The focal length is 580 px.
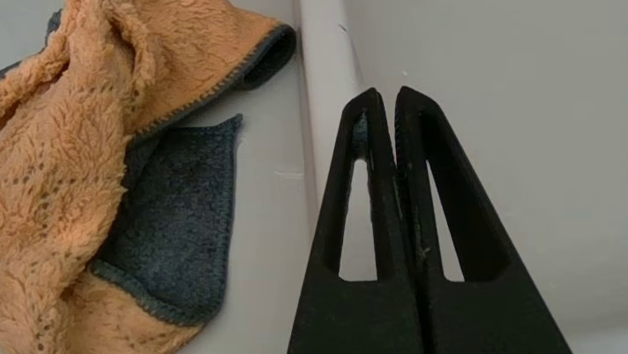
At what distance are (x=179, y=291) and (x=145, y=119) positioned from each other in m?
0.063

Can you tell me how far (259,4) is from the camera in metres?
0.293

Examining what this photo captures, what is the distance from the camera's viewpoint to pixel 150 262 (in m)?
0.207

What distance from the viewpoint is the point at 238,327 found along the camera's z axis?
0.641ft

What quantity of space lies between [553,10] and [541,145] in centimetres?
10.9

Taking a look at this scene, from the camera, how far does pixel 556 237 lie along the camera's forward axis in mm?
243

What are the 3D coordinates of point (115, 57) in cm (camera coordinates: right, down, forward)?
(-6.4, -3.9, 18.7)

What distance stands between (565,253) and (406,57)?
0.437 feet

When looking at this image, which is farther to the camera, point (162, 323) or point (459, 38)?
point (459, 38)

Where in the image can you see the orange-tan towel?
[82,161]

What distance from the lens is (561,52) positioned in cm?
31.0

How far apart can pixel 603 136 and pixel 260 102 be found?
169 millimetres

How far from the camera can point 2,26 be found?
0.296 meters

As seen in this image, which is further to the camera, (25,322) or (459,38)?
(459,38)

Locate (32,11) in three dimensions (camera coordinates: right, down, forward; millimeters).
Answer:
(-148, -87, 302)

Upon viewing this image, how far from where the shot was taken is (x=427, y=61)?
0.306 meters

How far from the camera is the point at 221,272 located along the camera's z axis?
0.206 meters
